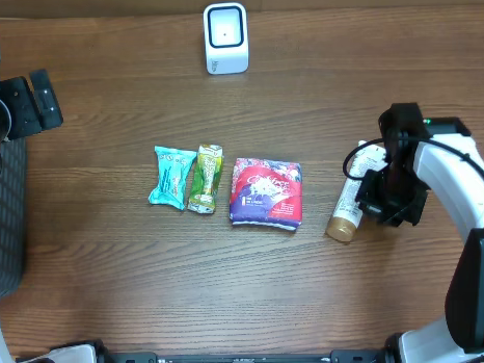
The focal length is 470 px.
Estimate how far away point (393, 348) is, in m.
0.70
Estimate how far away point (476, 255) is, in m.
0.44
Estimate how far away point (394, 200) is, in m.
0.73
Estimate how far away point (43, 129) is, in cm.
54.7
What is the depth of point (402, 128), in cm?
63.3
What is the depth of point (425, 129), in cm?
59.9
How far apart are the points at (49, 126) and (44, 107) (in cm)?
2.3
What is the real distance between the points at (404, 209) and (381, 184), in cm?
6.1
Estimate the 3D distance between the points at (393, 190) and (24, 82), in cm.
53.5
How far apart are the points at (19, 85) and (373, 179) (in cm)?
56.0
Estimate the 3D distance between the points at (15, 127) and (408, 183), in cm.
53.3
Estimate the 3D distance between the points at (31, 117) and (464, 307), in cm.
49.8
